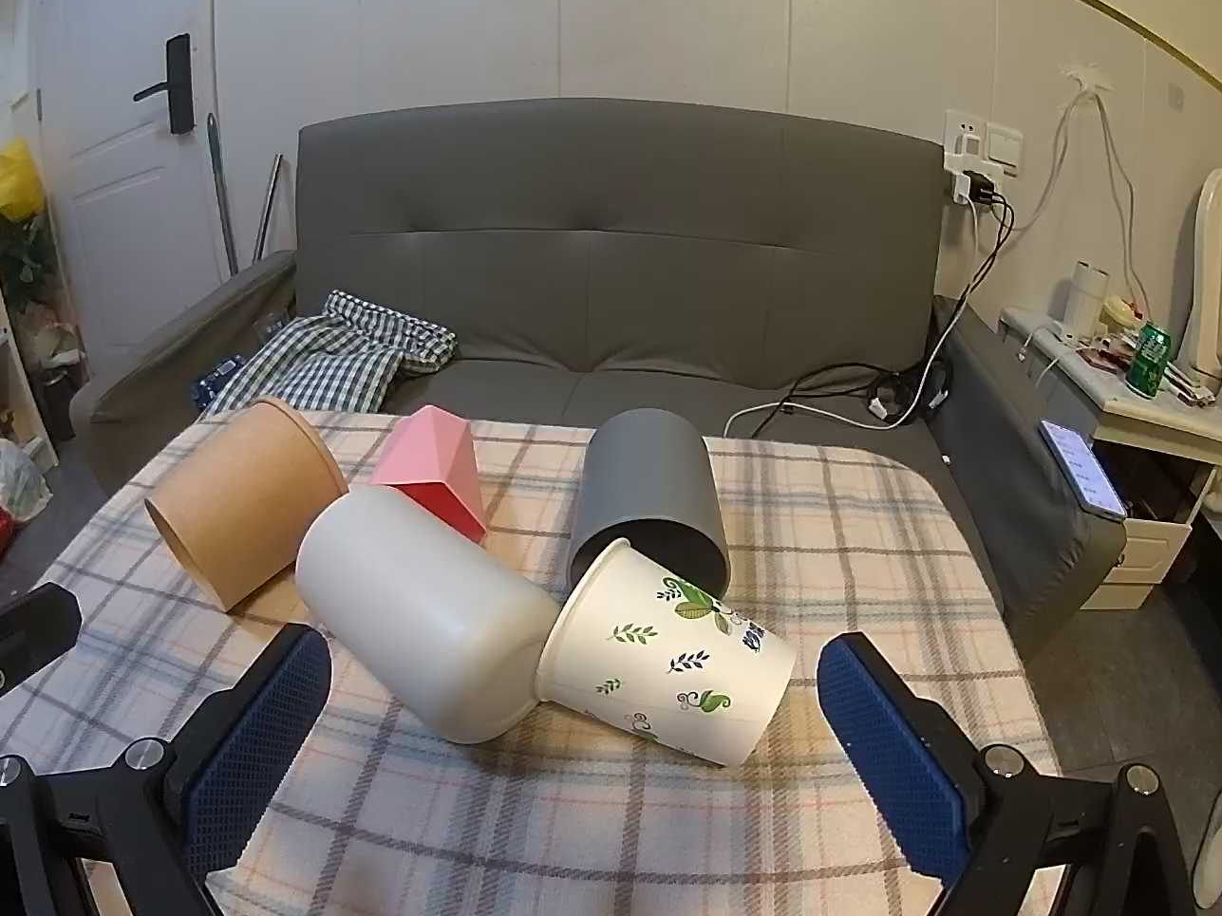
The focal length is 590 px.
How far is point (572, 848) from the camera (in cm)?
17.7
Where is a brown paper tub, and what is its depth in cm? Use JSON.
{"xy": [236, 507], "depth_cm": 24.4}
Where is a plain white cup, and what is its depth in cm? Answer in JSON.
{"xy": [437, 619], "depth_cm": 19.3}
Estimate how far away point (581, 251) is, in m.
0.899
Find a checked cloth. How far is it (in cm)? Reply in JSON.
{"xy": [569, 885], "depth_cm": 16.5}
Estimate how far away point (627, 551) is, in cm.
21.9
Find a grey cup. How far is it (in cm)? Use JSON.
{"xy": [648, 481], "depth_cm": 25.4}
